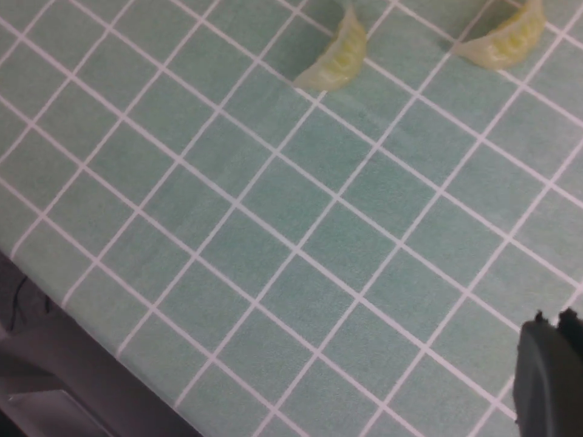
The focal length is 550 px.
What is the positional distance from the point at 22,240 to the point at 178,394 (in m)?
0.144

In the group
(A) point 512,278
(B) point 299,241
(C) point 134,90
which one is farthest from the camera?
(C) point 134,90

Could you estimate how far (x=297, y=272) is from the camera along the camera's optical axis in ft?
1.086

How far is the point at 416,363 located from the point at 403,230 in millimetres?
78

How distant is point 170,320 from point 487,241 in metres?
0.196

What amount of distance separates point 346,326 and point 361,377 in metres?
0.030

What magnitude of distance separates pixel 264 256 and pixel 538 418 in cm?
26.3

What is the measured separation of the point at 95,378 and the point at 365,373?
38.9 centimetres

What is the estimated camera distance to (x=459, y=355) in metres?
0.305

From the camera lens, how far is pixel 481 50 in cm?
31.7

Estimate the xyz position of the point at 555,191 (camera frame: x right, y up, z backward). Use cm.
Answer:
(15.3, 1.6, -31.1)

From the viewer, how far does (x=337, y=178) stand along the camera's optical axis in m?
0.336

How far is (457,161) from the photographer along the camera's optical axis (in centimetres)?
32.4

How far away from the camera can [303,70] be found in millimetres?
351

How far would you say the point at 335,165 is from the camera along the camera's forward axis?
13.27 inches

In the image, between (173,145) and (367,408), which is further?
(173,145)

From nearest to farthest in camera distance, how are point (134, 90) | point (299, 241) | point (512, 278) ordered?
point (512, 278) → point (299, 241) → point (134, 90)

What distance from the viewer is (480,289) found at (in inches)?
12.16

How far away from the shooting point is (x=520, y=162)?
0.317m

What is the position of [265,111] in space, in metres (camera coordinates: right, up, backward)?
(-0.016, 0.068, -0.352)

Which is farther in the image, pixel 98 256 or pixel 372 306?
pixel 98 256

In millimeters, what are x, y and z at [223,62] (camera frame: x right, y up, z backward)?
(-44, 100, -362)
